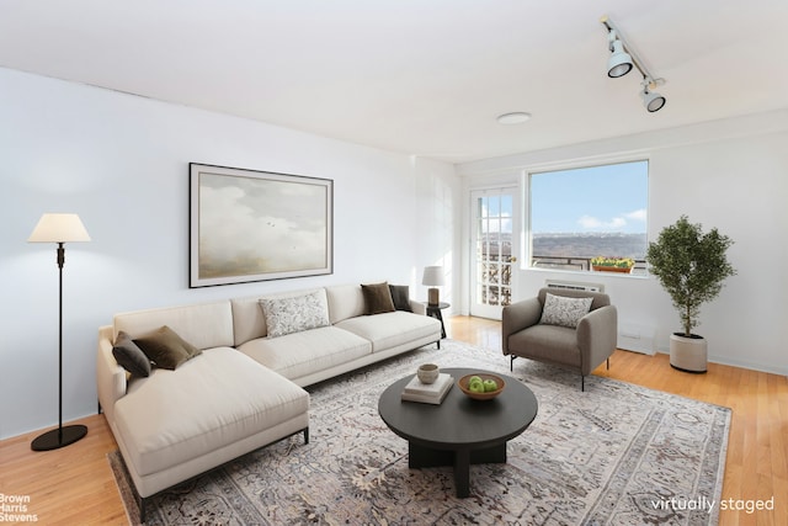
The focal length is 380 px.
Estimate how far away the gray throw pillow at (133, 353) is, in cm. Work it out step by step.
Opposite edges: (115, 338), (148, 376)
Physical size ≈ 32.4 cm
Apparent size = √((148 − 115)² + (376 − 338)²) = 50 px
Distance = focal length × physical size ÷ apparent size = 380 × 32.4 ÷ 50 = 246.2 cm
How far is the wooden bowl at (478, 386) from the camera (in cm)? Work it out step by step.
Opposite edges: (458, 385), (505, 385)
Physical size ≈ 28.1 cm
Apparent size = 505 − 458 = 47 px
Distance = focal length × physical size ÷ apparent size = 380 × 28.1 ÷ 47 = 227.2 cm
